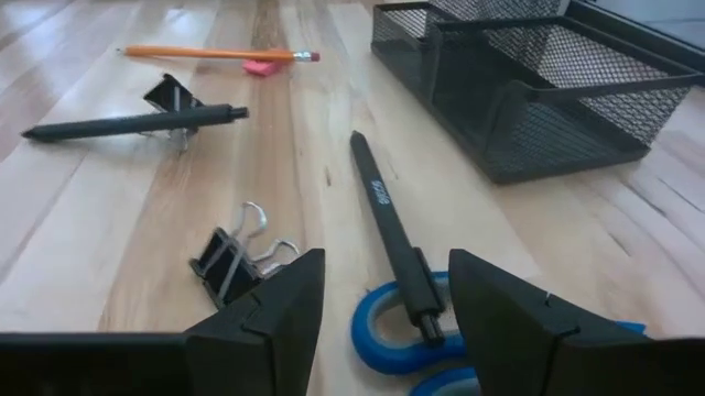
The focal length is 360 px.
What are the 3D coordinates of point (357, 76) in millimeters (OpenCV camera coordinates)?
(3, -101, 291)

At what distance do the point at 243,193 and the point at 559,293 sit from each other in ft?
0.49

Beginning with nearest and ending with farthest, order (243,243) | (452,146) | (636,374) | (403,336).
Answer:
(636,374), (403,336), (243,243), (452,146)

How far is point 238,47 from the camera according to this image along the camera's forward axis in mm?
334

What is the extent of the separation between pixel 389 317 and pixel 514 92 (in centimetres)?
11.4

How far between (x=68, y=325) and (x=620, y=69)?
0.30 meters

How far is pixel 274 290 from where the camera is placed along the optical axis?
7.6cm

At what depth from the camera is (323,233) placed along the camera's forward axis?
16.4 centimetres

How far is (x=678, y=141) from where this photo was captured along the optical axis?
8.90 inches

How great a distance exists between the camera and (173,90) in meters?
0.20

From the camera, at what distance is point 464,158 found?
0.21 meters

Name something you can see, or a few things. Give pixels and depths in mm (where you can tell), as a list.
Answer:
- slim black pen (392,230): 143 mm
- small black binder clip (225,264): 136 mm
- black wire-mesh organizer (529,89)
- scissors (384,329): 129 mm

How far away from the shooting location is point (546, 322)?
2.47 inches

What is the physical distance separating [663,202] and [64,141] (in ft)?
1.12

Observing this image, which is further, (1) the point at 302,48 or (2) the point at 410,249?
(1) the point at 302,48

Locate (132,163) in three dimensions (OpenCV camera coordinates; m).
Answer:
(-0.125, -0.021, 0.200)

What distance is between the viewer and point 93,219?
0.551ft

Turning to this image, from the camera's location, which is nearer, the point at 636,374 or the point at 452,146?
the point at 636,374
